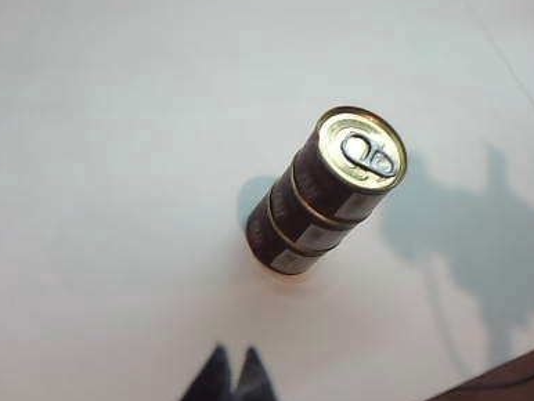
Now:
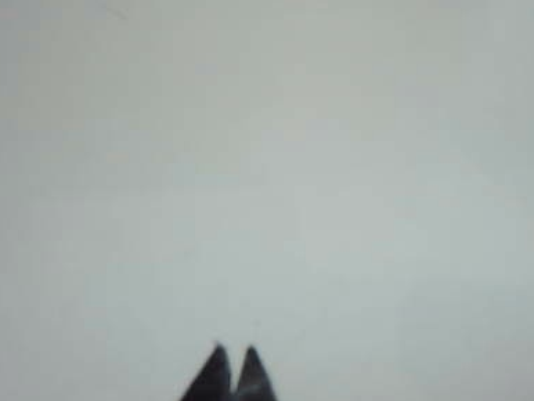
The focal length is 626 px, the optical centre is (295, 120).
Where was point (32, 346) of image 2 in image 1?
out of view
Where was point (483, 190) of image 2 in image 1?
[142, 129]
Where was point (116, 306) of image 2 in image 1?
out of view
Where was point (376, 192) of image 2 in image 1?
[53, 135]
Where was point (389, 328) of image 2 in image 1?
[44, 243]
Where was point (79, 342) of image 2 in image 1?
out of view
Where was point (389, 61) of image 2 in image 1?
[86, 7]
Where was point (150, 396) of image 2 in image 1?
out of view
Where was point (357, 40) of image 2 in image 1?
out of view
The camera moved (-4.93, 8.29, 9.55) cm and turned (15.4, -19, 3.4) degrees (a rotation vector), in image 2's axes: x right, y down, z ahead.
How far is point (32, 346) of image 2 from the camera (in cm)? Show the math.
Match in image 1: out of view, so can't triangulate
Depth by eye ≈ 20.6 cm
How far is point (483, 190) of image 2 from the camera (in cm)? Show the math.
Match in image 1: (142, 129)
Lens distortion: small
Corrected for the turn = (142, 129) rotated by (-15.4, 19, -3.4) degrees = (358, 304)
Disparity in x = 358 - 483 = -125 px
Pixels from centre = 358 - 295 = 63 px
Depth = (focal length · move right - pixels from centre · move ahead) / disparity = (626 · (-4.93) - 63 · 9.55) / (-125) = (-3086.18 - 601.65) / (-125) = -3687.83 / (-125) = 29.5 cm
